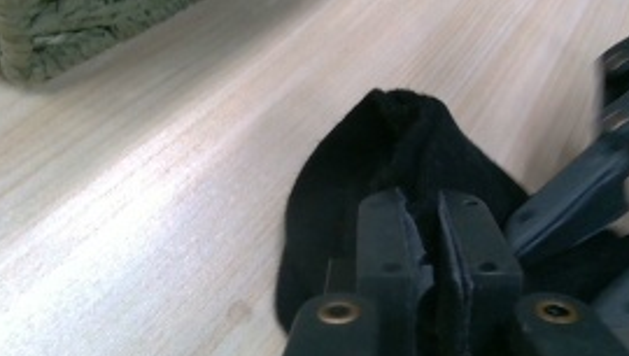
What's the camera's distance to the point at (471, 1)? Reply in plain English. Answer: Its depth is about 24.4 centimetres.
How far away does the point at (499, 343) sit from the point where this was shot? Reply in plain English. Answer: The depth is 7.2 centimetres.
Which one is more in the foreground, the point at (567, 282) or the point at (175, 63)? Reply in plain English. Answer: That's the point at (567, 282).
Depth reading at the point at (327, 245)? Reply in plain English. Answer: About 11.7 centimetres.
Tell me if the point at (597, 168) is beyond 26 centimetres from the camera. (yes/no) Answer: no
How far away from the viewer does the point at (73, 164) sit? Reply in plain English. Answer: It's about 13.3 centimetres away.
